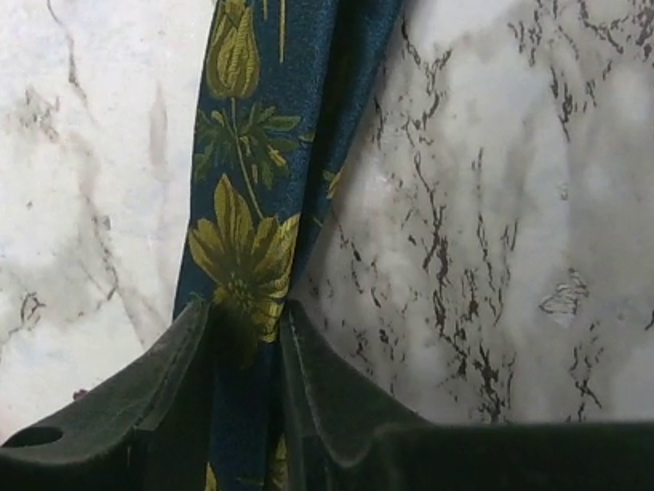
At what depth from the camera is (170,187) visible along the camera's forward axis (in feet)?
0.52

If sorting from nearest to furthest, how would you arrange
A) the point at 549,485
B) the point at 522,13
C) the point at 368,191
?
1. the point at 549,485
2. the point at 522,13
3. the point at 368,191

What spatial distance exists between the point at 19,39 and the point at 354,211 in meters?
0.11

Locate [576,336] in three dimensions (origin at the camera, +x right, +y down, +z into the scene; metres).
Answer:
(0.049, 0.018, 0.129)

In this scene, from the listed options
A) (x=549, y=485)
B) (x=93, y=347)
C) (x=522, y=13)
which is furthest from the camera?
(x=93, y=347)

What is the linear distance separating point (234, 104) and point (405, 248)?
0.05 meters

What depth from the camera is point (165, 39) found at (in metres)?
0.15

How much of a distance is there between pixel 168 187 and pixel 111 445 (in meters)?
0.10

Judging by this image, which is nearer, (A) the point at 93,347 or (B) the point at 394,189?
(B) the point at 394,189

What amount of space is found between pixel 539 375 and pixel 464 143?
0.165ft

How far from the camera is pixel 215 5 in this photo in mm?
140

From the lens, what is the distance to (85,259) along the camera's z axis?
0.574 ft

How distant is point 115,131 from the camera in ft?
0.52

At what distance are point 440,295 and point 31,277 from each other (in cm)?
12.5

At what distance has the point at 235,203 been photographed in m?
0.13

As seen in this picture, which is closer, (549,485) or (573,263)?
(549,485)

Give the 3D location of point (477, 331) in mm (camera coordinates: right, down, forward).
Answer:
(31, 18, 136)

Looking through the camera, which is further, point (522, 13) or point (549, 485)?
point (522, 13)

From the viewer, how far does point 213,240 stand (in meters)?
0.14

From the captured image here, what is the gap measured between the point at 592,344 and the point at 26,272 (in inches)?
6.15

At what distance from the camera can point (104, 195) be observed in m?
0.17

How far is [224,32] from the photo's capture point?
127 millimetres

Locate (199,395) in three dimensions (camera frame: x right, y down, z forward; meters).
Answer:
(-0.026, 0.030, 0.125)
